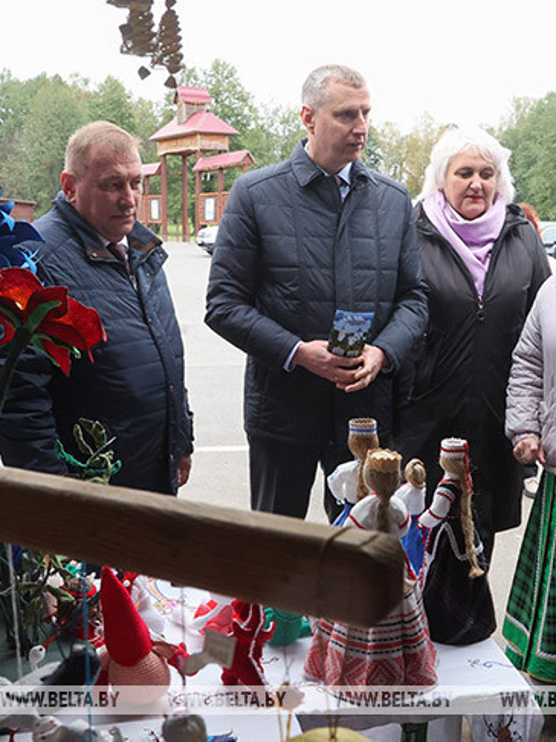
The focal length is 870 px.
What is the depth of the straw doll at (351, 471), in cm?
140.2
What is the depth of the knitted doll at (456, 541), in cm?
149.6
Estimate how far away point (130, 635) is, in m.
1.124
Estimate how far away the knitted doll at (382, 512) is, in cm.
129.9
